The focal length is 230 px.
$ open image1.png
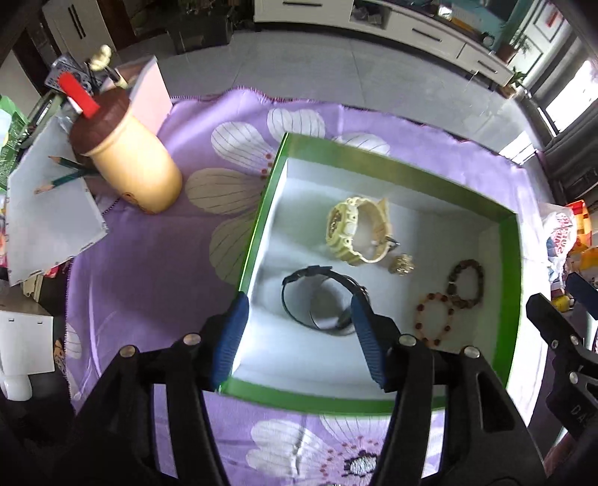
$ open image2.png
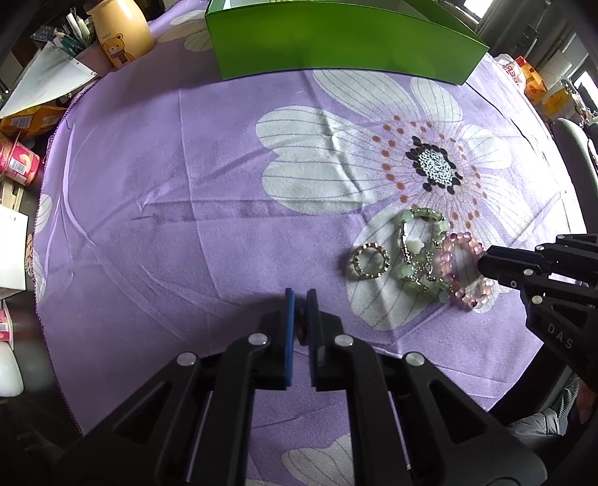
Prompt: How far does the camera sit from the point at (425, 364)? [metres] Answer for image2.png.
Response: 0.056 m

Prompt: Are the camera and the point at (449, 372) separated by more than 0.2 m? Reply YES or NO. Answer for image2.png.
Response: NO

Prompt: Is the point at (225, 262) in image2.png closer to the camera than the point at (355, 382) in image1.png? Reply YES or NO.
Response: YES

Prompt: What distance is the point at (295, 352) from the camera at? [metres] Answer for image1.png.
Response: 0.194 m

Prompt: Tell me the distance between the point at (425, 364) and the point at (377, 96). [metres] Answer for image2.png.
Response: 0.197 m

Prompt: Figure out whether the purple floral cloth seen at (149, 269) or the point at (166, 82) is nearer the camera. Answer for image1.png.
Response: the purple floral cloth seen at (149, 269)

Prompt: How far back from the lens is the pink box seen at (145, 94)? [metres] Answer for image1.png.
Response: 0.194 m

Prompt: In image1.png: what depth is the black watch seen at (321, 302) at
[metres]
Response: 0.208 m

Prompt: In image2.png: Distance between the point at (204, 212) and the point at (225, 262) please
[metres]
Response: 0.036 m

